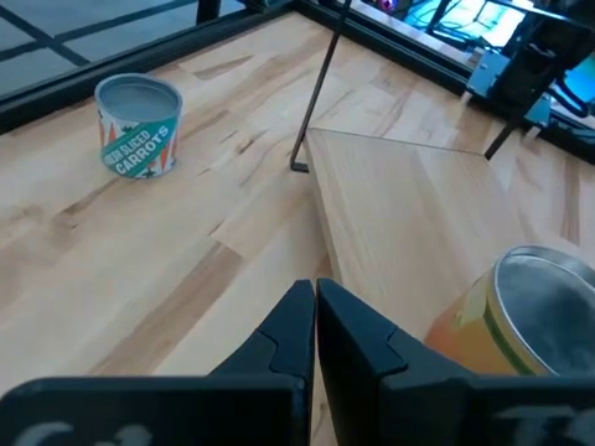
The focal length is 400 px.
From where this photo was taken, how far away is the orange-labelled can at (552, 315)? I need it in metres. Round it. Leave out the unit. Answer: 0.16
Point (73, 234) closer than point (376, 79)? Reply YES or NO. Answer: YES
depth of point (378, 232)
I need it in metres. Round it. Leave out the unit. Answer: 0.30
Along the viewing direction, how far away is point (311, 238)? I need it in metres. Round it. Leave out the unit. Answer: 0.34
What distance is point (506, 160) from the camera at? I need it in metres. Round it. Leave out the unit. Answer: 0.53
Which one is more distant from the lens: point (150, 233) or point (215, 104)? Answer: point (215, 104)
